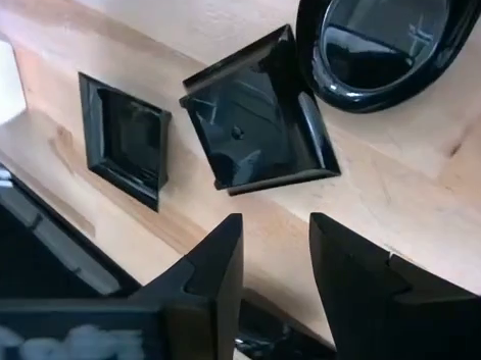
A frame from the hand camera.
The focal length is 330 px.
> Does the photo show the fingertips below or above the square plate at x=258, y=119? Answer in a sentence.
In the photo, the fingertips are below the square plate at x=258, y=119.
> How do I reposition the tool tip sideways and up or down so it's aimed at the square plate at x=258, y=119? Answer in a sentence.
8 millimetres to the left and 28 millimetres up should do it.
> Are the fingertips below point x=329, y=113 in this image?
Yes.
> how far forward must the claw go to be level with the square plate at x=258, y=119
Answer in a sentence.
That'd be 42 millimetres.
